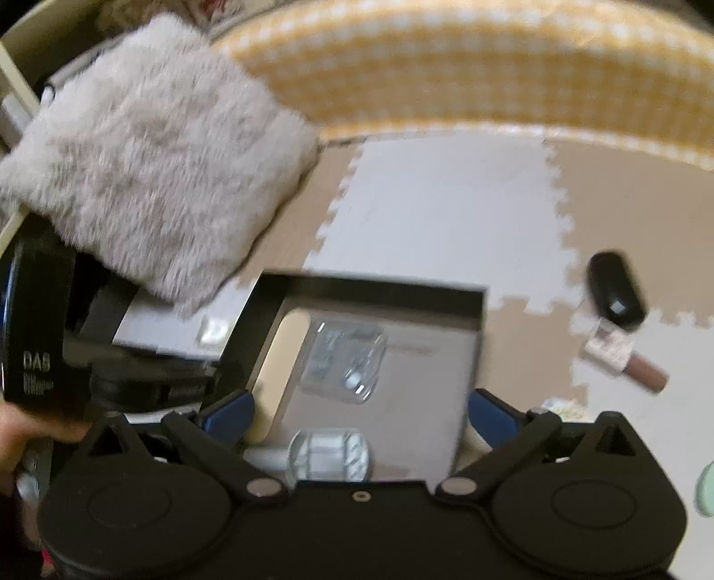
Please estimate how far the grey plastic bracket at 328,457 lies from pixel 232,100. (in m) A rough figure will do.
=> 0.43
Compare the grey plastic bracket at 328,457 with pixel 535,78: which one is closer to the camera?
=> grey plastic bracket at 328,457
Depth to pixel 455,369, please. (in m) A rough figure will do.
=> 0.27
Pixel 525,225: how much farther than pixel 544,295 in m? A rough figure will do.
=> 0.05
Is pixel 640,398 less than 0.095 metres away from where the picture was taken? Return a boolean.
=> False
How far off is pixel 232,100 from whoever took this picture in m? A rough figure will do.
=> 0.35
